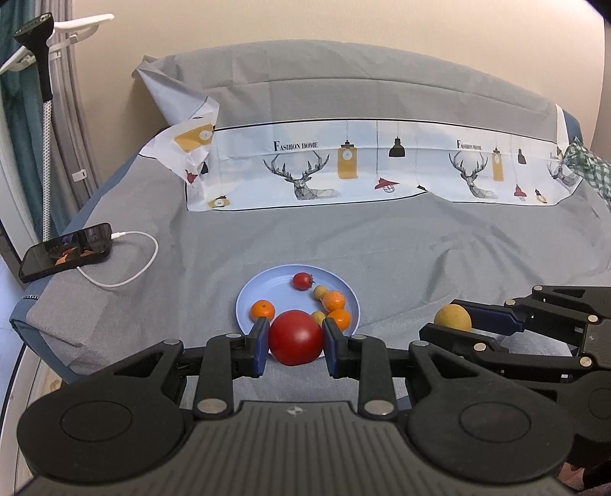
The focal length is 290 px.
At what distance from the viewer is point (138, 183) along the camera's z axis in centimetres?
47.6

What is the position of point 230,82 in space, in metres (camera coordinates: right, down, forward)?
(-0.184, -0.467, 0.654)

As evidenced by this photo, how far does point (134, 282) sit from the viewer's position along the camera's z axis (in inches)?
13.43

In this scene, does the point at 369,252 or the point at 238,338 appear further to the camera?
the point at 369,252

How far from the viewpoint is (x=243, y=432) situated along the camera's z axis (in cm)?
5.1

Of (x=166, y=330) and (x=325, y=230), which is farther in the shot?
(x=325, y=230)

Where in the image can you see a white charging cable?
[153,256]

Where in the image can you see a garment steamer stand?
[46, 76]

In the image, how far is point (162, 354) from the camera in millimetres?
86

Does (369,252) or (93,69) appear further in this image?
(93,69)

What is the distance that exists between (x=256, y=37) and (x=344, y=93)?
0.34m

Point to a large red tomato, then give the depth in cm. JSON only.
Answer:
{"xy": [296, 337], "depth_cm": 13.1}

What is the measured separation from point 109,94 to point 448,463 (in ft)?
3.77

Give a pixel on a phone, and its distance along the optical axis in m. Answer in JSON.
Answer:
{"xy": [67, 252], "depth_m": 0.294}

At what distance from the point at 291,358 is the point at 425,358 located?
6.8cm

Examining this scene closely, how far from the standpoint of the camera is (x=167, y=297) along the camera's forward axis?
0.42m

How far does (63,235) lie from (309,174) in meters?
0.66

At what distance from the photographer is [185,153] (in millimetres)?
652

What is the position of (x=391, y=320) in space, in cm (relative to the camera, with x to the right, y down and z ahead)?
(15.3, 10.7, 43.9)

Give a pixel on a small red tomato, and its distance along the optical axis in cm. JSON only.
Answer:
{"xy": [303, 280], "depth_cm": 48.4}

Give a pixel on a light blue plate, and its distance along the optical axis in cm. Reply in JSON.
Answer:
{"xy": [267, 284], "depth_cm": 49.1}

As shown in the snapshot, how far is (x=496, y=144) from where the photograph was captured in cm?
80.3

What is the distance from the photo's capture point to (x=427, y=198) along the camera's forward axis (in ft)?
2.43
